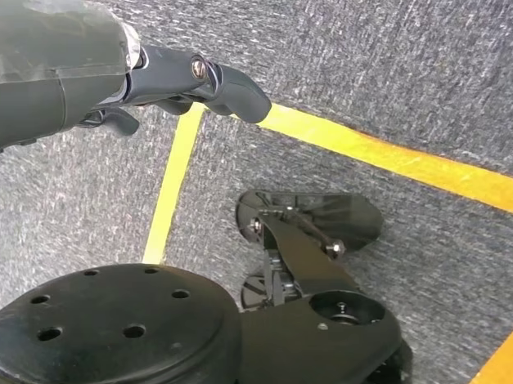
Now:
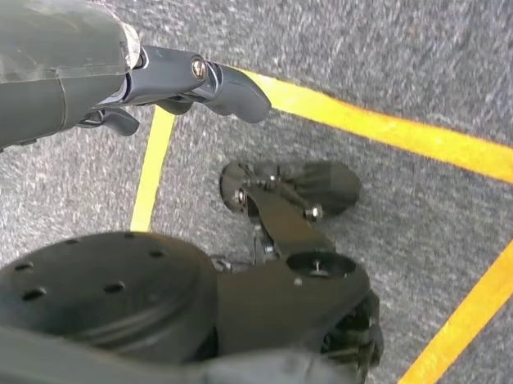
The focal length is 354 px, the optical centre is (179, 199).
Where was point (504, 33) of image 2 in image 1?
out of view
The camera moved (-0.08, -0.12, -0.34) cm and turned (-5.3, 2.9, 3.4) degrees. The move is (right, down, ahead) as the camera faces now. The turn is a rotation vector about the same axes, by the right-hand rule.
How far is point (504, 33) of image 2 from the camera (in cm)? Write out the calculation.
Match in image 1: out of view, so can't triangulate
Depth: about 17.1 cm
